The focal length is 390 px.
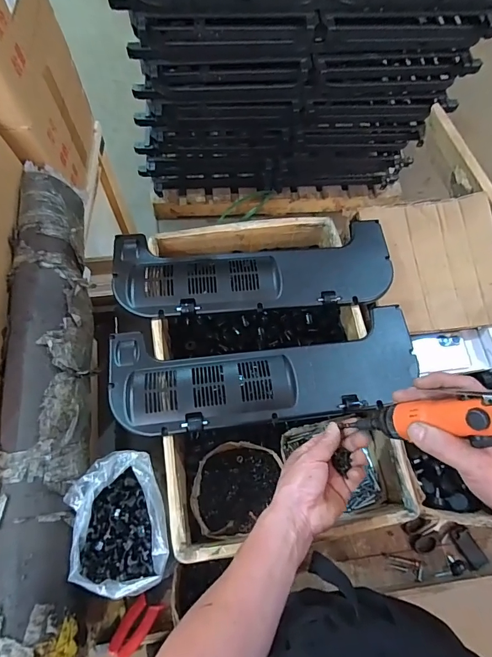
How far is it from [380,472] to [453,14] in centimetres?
137.5

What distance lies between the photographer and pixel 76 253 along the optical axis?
713 mm

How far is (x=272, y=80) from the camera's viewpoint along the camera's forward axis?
3.972ft

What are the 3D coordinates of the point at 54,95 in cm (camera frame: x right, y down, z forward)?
(-39.2, -47.5, 79.7)

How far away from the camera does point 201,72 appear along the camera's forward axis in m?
1.17

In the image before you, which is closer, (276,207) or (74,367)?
(74,367)

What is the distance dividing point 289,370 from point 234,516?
0.26 m

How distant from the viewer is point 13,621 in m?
0.48

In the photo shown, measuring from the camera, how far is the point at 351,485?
0.51 m

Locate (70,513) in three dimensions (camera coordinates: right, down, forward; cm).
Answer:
(-24.7, 26.0, 54.8)

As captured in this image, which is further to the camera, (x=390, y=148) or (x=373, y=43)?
(x=390, y=148)

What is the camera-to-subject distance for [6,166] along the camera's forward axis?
0.68 metres

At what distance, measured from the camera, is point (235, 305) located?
25.27 inches

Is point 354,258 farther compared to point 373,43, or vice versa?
point 373,43

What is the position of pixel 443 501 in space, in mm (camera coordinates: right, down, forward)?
(319, 279, 631)

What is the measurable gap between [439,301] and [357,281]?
0.617ft

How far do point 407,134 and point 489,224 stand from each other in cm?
99.6

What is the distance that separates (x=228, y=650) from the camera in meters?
0.35

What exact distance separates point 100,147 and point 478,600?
1.30 m

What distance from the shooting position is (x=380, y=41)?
1306mm

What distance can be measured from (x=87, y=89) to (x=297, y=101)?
4.122ft

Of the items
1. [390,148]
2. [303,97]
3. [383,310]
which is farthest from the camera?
[390,148]

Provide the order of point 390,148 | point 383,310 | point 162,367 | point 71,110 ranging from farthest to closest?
point 390,148, point 71,110, point 383,310, point 162,367
